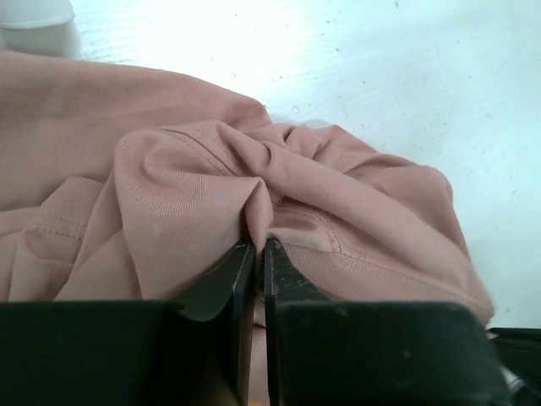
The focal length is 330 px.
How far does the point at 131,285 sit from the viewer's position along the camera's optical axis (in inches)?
5.21

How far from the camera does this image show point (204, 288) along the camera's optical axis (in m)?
0.09

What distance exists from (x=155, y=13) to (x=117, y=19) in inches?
0.74

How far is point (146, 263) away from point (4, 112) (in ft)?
0.27

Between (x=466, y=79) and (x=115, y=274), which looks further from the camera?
(x=466, y=79)

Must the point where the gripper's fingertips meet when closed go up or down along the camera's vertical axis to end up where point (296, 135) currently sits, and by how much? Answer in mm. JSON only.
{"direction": "up", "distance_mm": 55}

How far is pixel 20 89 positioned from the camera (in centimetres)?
12.8

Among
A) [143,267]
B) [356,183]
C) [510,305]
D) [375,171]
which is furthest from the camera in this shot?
[510,305]

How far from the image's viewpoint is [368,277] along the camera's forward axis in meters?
0.15

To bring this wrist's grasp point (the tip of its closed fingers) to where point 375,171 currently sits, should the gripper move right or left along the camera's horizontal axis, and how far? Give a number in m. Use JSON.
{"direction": "right", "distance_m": 0.065}

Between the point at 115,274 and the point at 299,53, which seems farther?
the point at 299,53

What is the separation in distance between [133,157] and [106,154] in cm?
2.8

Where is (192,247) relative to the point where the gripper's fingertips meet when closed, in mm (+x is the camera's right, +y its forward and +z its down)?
(-24, -26, -1)

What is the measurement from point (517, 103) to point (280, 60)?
0.23 metres

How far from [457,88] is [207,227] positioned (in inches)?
9.28

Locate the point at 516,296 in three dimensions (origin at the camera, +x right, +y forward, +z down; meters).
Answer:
(0.227, 0.305, 0.083)

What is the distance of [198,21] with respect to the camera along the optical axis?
0.584 ft

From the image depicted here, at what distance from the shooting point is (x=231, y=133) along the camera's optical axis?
14.9 cm

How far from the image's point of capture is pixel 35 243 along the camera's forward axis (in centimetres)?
13.4

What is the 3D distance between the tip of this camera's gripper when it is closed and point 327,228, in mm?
31

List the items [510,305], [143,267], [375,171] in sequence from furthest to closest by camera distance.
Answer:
[510,305]
[375,171]
[143,267]

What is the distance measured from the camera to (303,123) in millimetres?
207

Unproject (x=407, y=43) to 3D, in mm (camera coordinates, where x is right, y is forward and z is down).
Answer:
(96, 233, -117)

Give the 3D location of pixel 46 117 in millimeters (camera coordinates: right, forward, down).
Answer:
(-95, 137, -38)

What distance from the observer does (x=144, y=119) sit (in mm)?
153

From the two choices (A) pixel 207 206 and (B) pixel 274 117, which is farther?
(B) pixel 274 117

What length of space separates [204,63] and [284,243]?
11.1cm
